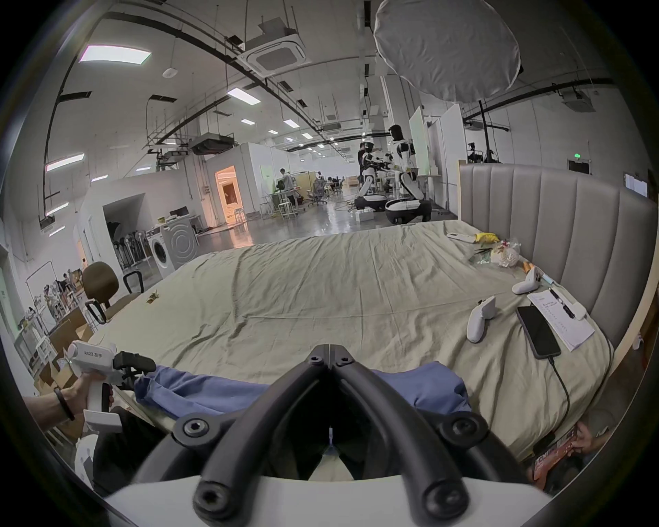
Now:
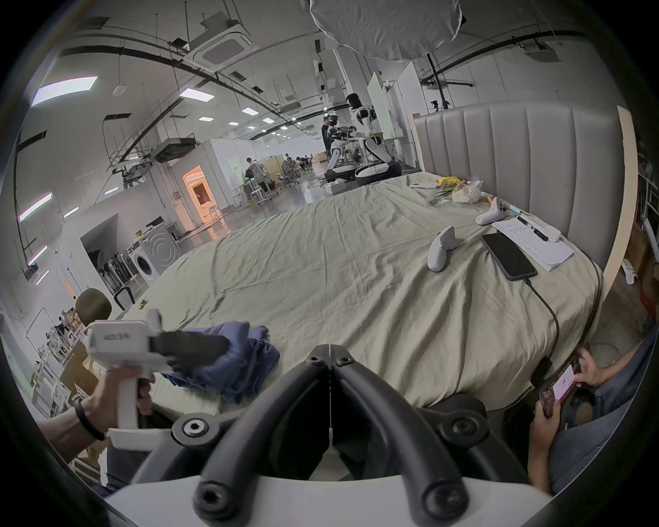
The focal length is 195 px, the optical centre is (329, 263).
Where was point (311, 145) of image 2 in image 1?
[344, 168]
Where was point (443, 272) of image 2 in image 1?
[480, 344]
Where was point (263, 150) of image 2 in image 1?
[297, 164]
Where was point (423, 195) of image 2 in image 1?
[462, 249]
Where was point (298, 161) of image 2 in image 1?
[329, 181]
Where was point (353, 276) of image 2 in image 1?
[391, 333]
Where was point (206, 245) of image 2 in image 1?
[228, 252]
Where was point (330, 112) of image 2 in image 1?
[367, 138]
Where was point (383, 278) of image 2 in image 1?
[422, 342]
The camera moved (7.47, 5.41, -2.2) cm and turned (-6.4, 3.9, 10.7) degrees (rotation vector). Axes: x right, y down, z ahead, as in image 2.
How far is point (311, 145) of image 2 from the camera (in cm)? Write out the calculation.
Match in image 1: (344, 168)
Lens distortion: too large to triangulate
Estimated depth ≈ 655.9 cm
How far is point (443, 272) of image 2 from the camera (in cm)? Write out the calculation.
Match in image 1: (480, 344)
Lens distortion: too large to triangulate
Estimated depth ≈ 34.8 cm
